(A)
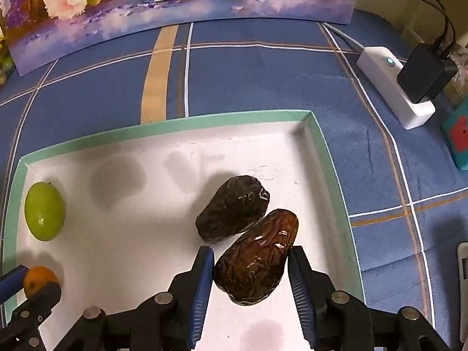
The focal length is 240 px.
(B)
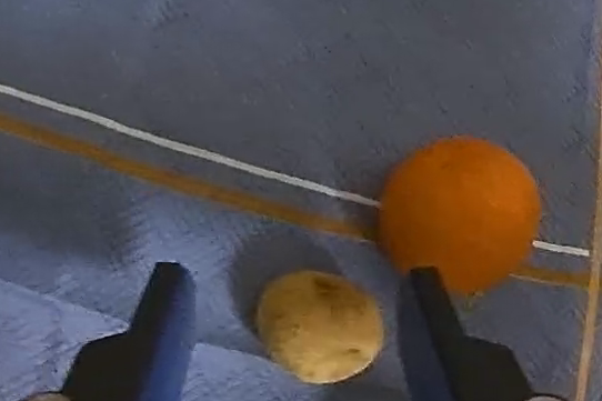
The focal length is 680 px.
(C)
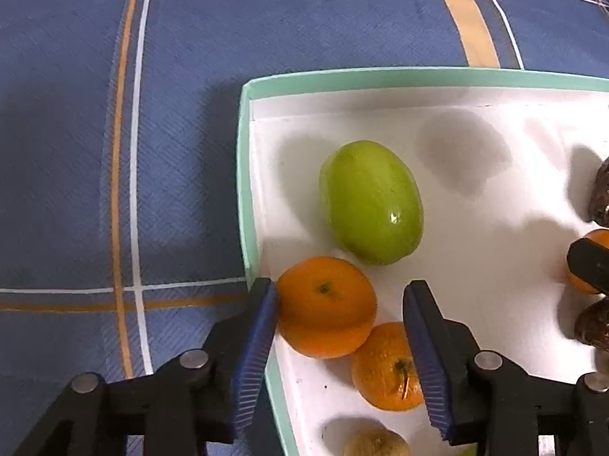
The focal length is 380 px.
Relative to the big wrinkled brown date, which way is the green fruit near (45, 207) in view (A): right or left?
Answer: Left
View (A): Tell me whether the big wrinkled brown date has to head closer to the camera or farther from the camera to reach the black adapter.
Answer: Farther
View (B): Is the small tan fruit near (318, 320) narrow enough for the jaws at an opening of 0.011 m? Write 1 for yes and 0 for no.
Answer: 0
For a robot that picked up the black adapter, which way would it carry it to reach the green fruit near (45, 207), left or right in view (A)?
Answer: Left
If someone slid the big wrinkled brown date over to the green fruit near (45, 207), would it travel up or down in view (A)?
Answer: Up
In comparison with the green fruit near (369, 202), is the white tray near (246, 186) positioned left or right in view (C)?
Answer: Left
